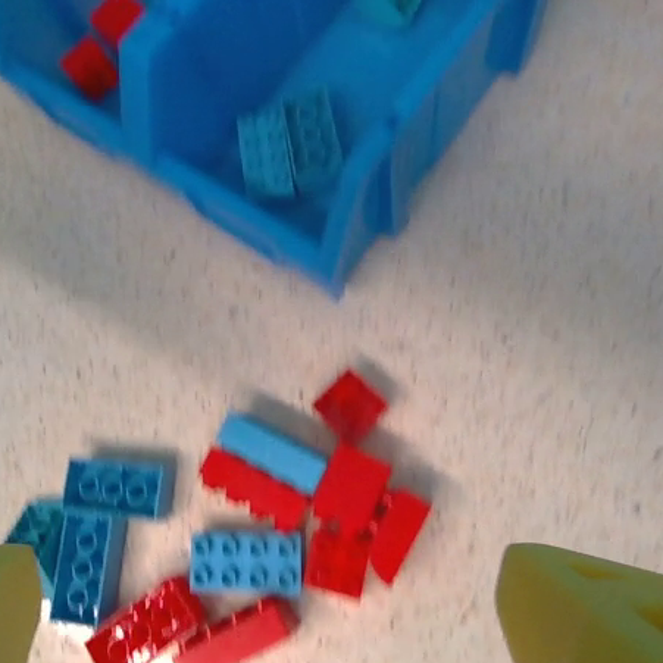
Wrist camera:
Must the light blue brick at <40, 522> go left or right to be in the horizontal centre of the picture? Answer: right
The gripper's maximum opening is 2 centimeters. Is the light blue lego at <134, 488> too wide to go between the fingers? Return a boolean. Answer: true
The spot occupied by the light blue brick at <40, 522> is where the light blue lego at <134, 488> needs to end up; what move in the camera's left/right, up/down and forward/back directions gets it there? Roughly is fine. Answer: left 6 centimeters, then down 2 centimeters, then forward 1 centimeter
